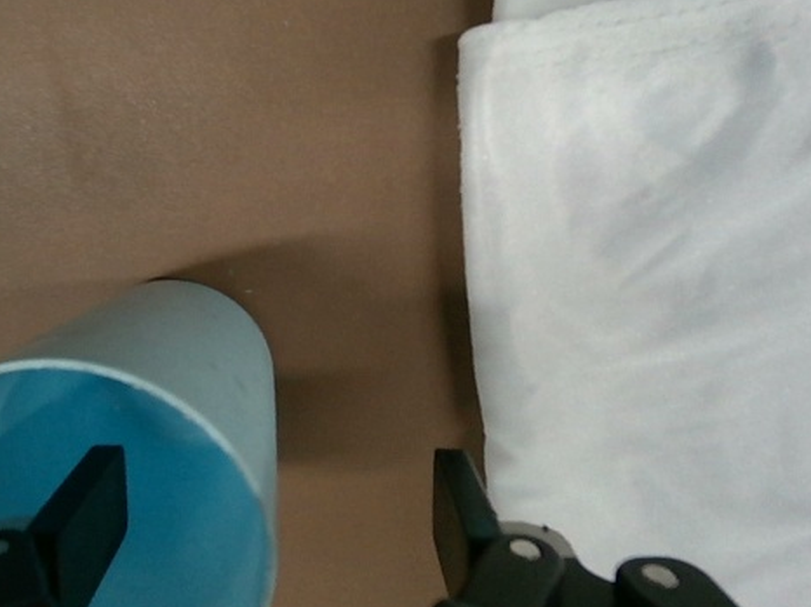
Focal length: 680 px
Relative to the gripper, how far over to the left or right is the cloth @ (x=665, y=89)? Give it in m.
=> Just about 0.099 m to the right.
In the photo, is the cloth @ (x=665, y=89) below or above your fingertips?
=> The cloth @ (x=665, y=89) appears above the fingertips in the photo.
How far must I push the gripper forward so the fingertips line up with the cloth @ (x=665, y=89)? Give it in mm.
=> 17 mm along the approach axis.
